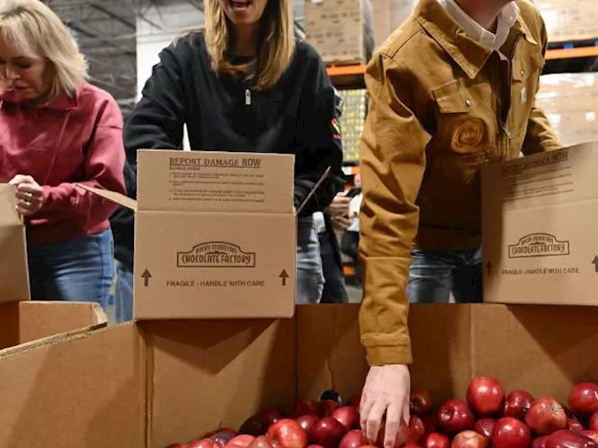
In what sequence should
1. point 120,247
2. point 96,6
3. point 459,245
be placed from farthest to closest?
point 96,6, point 120,247, point 459,245

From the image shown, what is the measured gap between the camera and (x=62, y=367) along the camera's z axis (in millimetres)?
1257

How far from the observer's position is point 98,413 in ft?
4.45

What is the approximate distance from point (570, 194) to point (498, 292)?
13.5 inches

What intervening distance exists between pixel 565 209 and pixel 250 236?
0.77m

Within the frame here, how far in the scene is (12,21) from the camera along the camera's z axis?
6.38 feet

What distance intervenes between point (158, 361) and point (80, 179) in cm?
94

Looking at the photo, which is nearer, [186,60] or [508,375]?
[508,375]

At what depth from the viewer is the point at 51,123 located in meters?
2.12

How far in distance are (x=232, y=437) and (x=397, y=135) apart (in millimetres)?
834

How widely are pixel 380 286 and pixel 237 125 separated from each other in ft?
2.71

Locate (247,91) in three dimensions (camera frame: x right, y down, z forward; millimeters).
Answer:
(-161, -422, 1873)

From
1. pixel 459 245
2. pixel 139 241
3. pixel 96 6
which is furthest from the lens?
pixel 96 6

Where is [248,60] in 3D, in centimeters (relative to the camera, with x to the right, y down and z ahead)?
(-16, -53, 191)

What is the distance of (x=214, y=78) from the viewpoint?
1880 millimetres

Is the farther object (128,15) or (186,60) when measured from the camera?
(128,15)

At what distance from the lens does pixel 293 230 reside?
1.48 metres

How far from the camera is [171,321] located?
150 centimetres

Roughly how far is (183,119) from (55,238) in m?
0.64

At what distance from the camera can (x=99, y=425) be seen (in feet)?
4.46

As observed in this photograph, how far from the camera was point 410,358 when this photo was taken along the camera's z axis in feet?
4.35

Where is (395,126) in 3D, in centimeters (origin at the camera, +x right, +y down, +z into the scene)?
(23, -23, 136)

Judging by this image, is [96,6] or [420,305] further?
[96,6]
